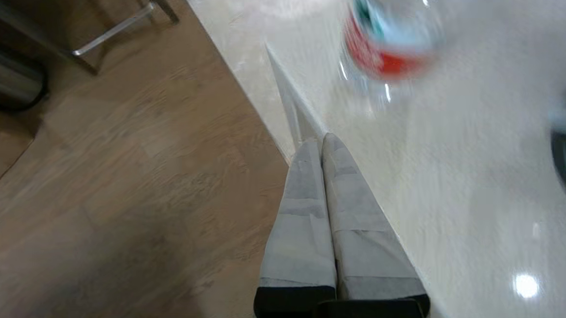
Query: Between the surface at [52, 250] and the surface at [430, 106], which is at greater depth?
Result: surface at [52, 250]
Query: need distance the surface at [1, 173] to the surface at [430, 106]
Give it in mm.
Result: 1601
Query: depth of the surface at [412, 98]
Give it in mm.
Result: 258
